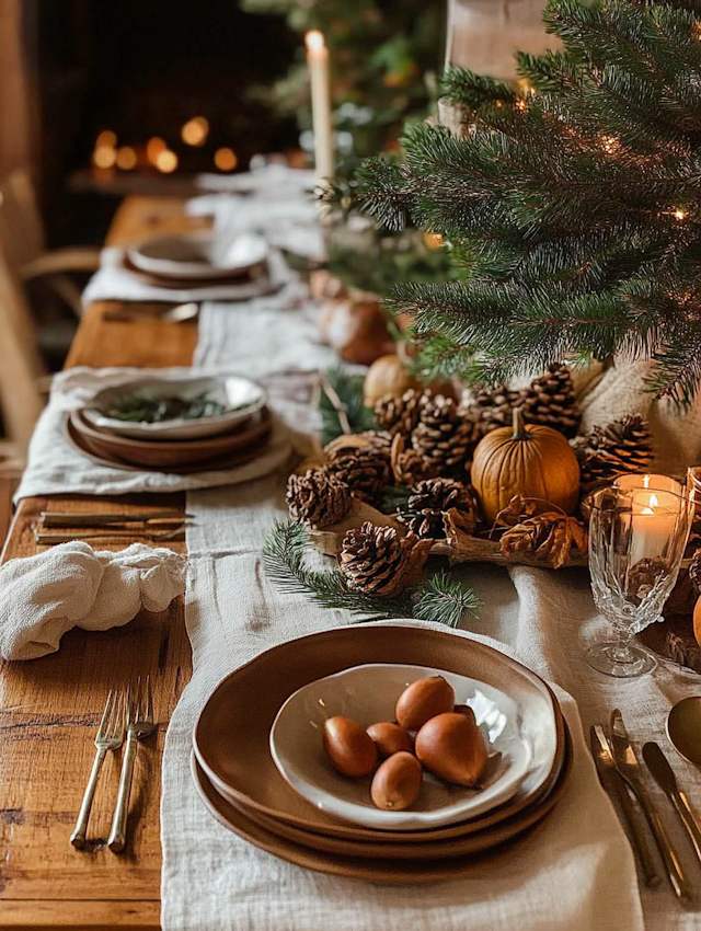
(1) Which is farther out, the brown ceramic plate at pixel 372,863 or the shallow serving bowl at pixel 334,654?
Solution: Of the brown ceramic plate at pixel 372,863 and the shallow serving bowl at pixel 334,654, the one with the larger depth is the shallow serving bowl.
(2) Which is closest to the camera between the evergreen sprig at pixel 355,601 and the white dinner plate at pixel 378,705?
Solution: Of the evergreen sprig at pixel 355,601 and the white dinner plate at pixel 378,705, the one in front from the camera's view is the white dinner plate.
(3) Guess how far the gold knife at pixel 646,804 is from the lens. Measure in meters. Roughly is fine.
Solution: The picture puts the gold knife at pixel 646,804 at a depth of 1.2 m.
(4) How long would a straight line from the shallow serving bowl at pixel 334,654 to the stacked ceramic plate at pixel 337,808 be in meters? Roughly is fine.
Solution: The distance separating the shallow serving bowl at pixel 334,654 and the stacked ceramic plate at pixel 337,808 is roughly 0.2 m.
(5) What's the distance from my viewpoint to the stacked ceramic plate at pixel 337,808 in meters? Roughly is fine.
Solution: The z-distance from the camera to the stacked ceramic plate at pixel 337,808 is 1.1 m.
